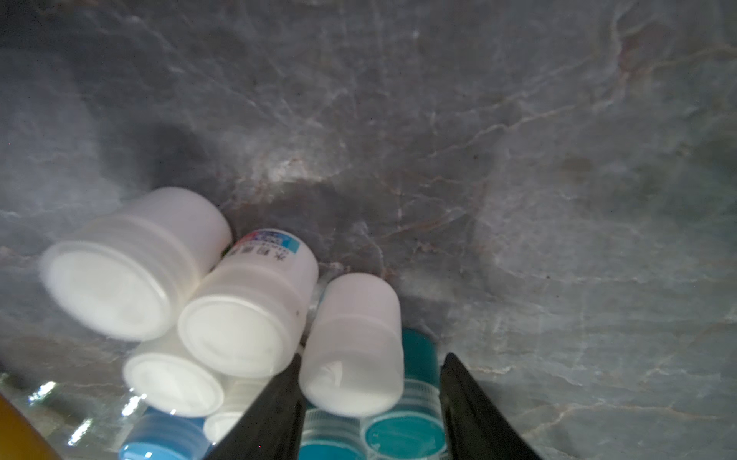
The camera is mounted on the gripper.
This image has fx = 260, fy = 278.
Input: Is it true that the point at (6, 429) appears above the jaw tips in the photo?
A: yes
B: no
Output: B
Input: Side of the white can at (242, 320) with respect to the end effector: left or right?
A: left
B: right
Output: A
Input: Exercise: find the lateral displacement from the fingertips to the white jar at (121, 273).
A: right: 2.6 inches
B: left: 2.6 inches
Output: B
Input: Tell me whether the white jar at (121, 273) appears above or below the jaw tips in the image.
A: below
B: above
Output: B
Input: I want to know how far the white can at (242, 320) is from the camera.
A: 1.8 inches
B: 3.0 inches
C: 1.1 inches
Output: B
